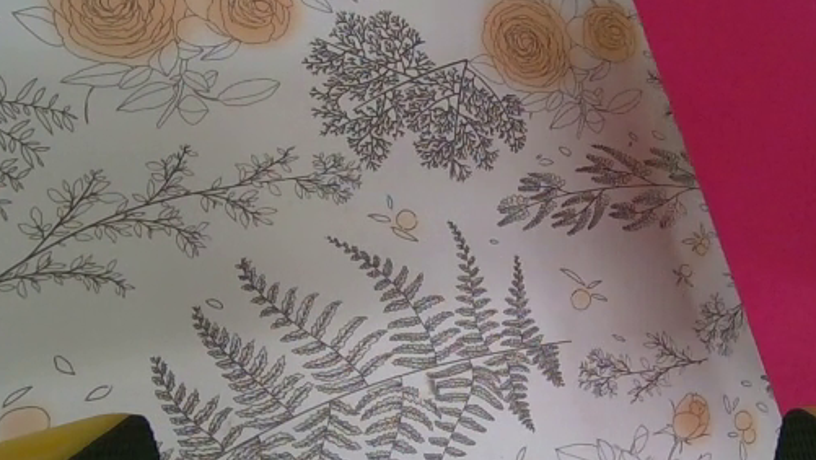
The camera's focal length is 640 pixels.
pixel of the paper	(815, 124)
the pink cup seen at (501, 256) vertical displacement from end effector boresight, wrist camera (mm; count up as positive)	not in the image
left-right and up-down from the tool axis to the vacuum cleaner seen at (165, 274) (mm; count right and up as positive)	not in frame
